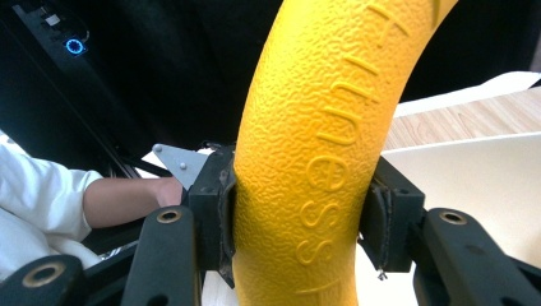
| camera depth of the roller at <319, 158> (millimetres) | 71 |
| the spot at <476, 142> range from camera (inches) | 7.8 |
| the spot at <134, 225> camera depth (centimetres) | 47.5 |
